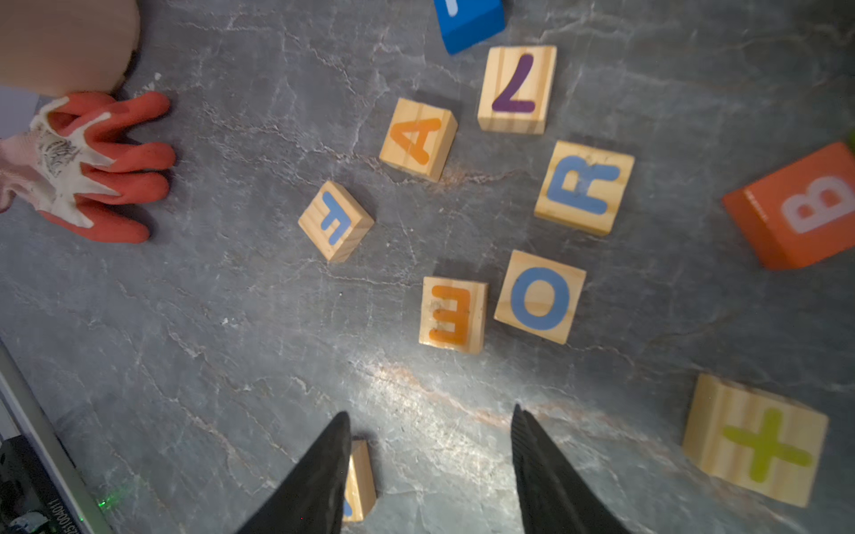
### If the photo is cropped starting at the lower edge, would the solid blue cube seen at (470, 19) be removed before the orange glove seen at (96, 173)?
no

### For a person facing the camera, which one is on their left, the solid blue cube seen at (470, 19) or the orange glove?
the solid blue cube

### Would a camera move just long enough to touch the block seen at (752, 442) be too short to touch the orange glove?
yes

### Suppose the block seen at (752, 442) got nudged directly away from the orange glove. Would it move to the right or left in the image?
right

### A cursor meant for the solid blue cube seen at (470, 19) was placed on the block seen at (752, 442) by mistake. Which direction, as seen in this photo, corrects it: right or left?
left

